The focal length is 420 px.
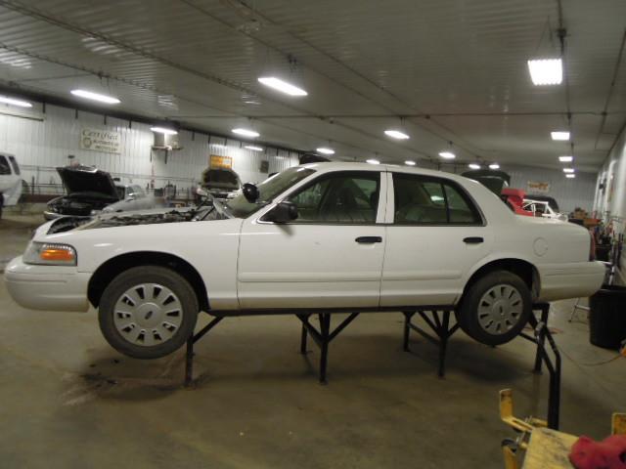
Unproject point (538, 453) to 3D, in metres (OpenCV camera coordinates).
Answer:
(0.88, 0.85, 1.64)

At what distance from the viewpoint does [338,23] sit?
6.14 metres

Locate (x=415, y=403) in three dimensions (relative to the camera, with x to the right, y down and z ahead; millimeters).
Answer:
(767, 1267, 3174)

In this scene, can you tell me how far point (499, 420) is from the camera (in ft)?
9.84

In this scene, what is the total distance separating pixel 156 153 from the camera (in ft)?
57.4

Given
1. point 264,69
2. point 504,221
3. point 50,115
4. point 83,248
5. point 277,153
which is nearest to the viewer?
point 83,248

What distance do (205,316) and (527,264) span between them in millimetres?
3586

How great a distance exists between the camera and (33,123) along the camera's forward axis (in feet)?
44.5

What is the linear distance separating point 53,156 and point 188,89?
6314 millimetres

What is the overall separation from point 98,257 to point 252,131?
52.6ft

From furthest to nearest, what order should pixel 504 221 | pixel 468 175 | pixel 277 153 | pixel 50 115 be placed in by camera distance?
pixel 277 153 → pixel 50 115 → pixel 468 175 → pixel 504 221

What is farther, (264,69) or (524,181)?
(524,181)

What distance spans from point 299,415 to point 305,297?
80 centimetres

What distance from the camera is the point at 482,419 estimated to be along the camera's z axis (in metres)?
2.98

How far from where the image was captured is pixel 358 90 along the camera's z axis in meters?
10.1

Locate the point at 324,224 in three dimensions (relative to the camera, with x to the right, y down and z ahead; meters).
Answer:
(0.08, -0.07, 3.04)

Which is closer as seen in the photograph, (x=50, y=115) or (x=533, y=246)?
(x=533, y=246)

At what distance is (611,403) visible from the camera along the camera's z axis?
11.0ft

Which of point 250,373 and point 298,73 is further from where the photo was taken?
point 298,73

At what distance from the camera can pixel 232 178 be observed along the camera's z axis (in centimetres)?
1424

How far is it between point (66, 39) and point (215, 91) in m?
3.94

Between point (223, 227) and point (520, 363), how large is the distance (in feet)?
10.5

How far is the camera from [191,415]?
281 cm
